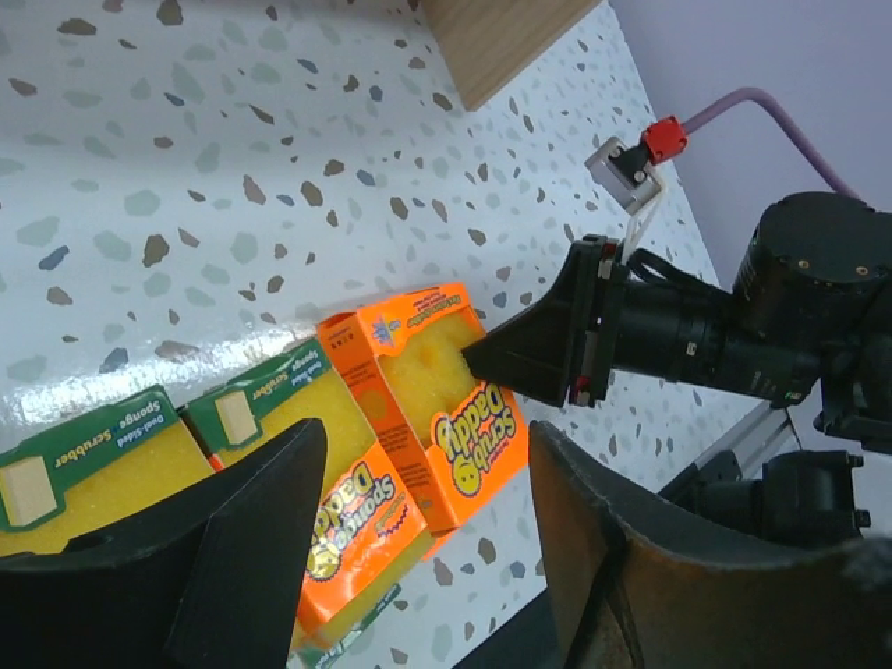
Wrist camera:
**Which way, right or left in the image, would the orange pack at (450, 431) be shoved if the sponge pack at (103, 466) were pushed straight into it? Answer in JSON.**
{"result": "right"}

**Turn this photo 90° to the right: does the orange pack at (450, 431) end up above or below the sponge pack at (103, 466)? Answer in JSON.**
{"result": "below"}

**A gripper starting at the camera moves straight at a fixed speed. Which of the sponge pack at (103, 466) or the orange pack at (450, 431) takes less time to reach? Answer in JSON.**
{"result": "the sponge pack"}

